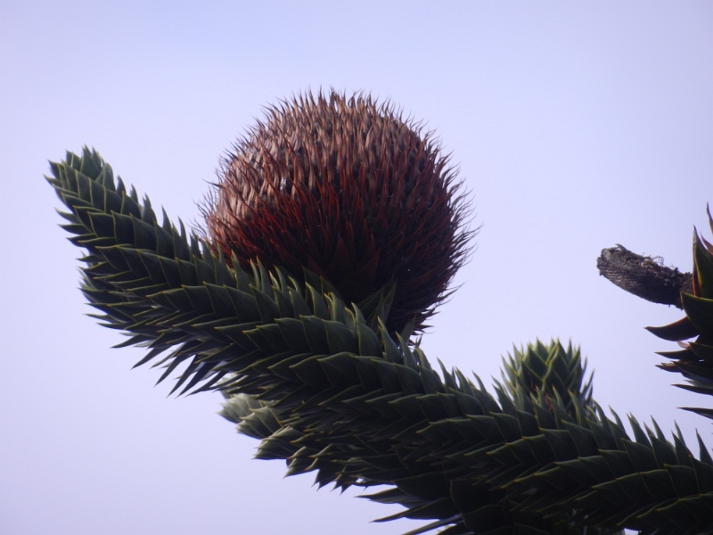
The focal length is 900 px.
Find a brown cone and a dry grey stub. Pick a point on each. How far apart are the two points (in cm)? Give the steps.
Brown cone: at (345, 203), depth ≈ 51.9 cm
Dry grey stub: at (643, 275), depth ≈ 51.4 cm
Difference in the image plane ≈ 17.7 cm
Depth difference = 51.9 - 51.4 = 0.5 cm
Straight-line distance = √(difference in the image plane² + depth difference²) = √(17.7² + 0.5²) = 17.7 cm
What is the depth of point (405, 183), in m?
0.543
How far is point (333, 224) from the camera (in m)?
0.517
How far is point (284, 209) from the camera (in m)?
0.515
